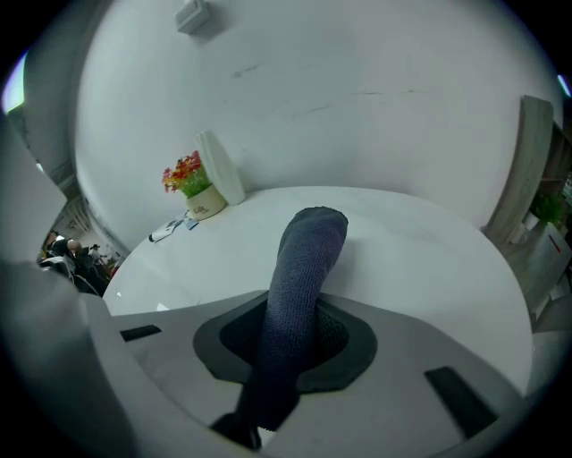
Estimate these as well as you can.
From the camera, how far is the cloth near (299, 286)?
7.8 centimetres
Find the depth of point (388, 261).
12.6 centimetres
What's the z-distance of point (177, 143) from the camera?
33.7 centimetres
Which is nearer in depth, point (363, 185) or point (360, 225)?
Point (360, 225)
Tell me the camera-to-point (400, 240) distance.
13.8 centimetres
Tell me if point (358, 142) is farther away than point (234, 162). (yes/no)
No
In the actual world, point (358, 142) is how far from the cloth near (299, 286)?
34.9 centimetres
